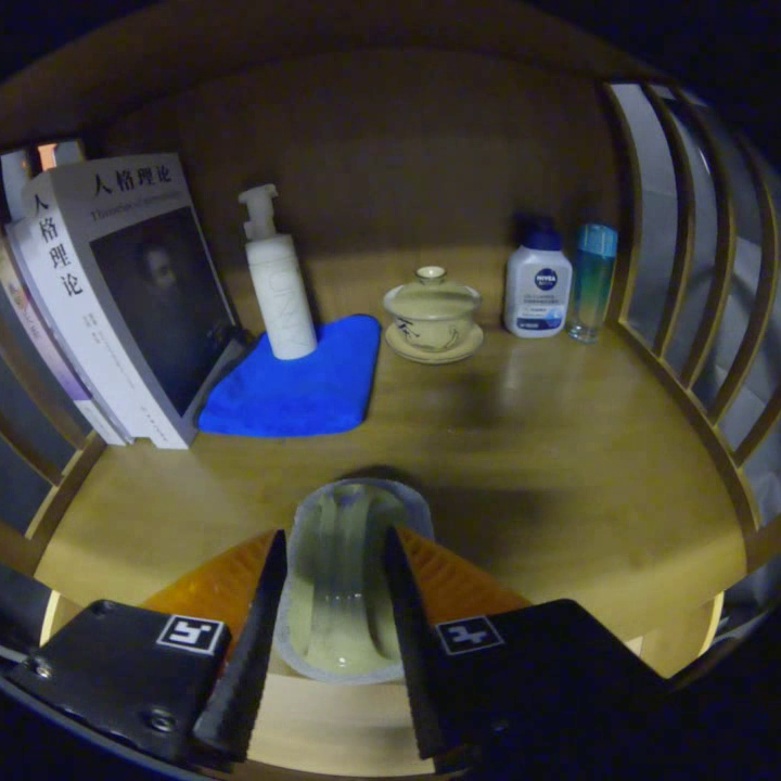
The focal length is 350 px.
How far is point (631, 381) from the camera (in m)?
0.230
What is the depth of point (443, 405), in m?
0.256
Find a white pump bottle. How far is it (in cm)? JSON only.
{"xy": [278, 283], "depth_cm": 28.2}
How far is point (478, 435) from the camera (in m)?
0.225
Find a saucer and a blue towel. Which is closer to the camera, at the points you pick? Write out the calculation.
Saucer: pixel (404, 348), depth ≈ 29.5 cm
Blue towel: pixel (297, 397), depth ≈ 26.1 cm
Compare the depths: 26.1 < 29.5
Closer to the camera: blue towel
